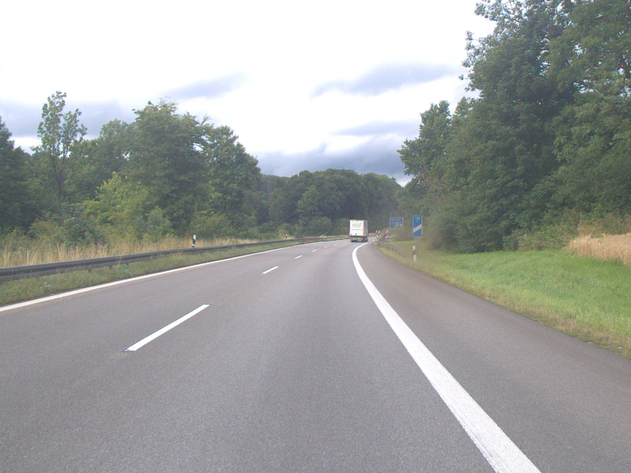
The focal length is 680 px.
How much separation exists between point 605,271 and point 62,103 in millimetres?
73032

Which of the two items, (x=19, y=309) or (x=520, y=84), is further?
(x=520, y=84)

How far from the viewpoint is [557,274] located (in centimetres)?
1811

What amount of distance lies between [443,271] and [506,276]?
683cm

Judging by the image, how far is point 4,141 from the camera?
6941 cm

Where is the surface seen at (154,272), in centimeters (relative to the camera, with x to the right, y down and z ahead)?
(-618, 131, 2640)

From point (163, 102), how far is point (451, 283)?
3239 cm

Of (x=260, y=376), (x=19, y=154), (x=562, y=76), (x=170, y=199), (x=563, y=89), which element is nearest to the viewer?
(x=260, y=376)

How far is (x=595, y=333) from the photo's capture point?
10714mm

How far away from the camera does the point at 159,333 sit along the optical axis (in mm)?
10549

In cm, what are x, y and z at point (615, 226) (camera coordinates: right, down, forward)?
(1223, -37, 2756)

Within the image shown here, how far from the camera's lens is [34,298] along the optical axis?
15826 mm

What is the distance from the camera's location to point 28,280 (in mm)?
16664

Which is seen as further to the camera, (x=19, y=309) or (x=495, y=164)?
(x=495, y=164)

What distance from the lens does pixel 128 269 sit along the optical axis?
23974mm

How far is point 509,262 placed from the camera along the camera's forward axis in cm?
2454

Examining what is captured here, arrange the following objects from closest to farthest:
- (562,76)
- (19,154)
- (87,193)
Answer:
1. (562,76)
2. (19,154)
3. (87,193)

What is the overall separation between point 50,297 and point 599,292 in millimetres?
12592

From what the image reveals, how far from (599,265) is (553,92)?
1941 centimetres

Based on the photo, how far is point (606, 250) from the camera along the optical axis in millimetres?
21210

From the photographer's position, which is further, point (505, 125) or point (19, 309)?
point (505, 125)

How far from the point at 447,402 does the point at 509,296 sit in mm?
10338

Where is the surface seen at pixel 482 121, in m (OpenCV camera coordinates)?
(9.03, -5.94, 36.80)
